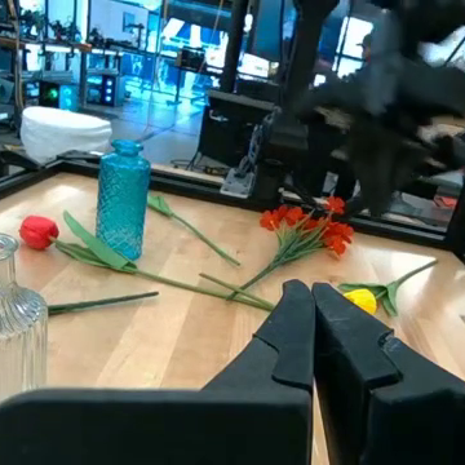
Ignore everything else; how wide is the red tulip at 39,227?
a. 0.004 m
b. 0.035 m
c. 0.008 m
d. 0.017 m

b

